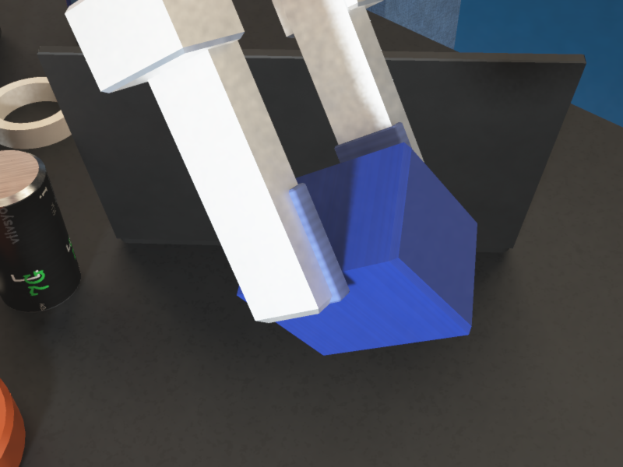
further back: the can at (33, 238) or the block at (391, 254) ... The can.
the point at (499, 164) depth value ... 21 inches.
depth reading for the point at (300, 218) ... 6 inches.
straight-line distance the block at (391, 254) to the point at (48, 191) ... 17 inches.
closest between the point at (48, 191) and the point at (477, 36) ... The point at (48, 191).
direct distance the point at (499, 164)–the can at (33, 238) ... 14 inches.
